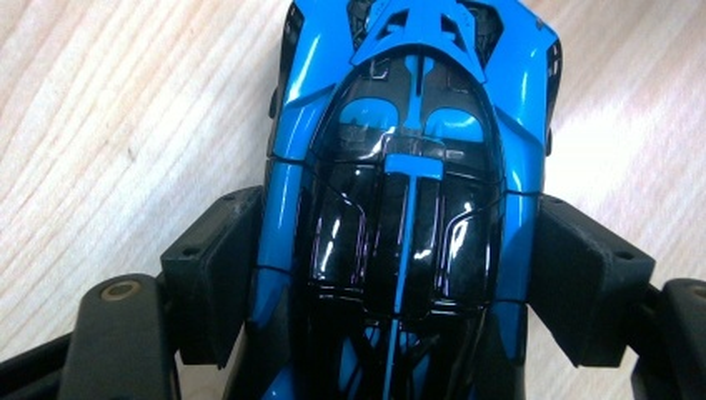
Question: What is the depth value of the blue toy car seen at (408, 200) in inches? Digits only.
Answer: 2.8

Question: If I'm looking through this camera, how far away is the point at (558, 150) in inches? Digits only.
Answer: 4.2

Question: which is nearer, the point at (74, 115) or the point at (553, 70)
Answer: point at (553, 70)

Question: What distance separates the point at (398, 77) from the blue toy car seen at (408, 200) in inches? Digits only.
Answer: 1.0

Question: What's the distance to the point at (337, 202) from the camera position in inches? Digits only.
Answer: 2.9

